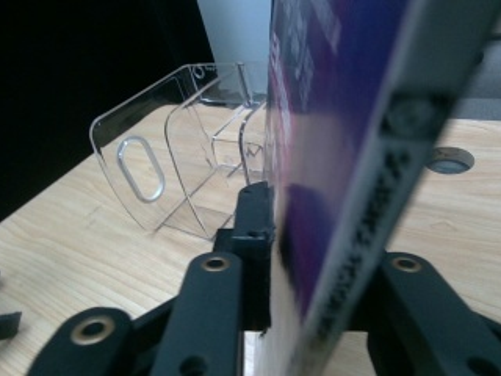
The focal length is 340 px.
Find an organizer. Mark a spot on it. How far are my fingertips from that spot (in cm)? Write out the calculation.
Where the fingertips would meet: pixel (289, 207), depth ≈ 11.2 cm
Organizer: pixel (179, 140), depth ≈ 32.5 cm
Ahead = object depth − fingertip depth = 32.5 − 11.2 = 21.3 cm
Right of the fingertips ≈ -8.8 cm
Down from the fingertips ≈ -5.2 cm
Total distance = √(ahead² + right² + down²) = √(21.3² + (-8.8)² + (-5.2)²) = 23.6 cm
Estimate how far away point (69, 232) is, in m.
0.44
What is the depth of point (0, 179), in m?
1.30
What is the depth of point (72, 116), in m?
1.51
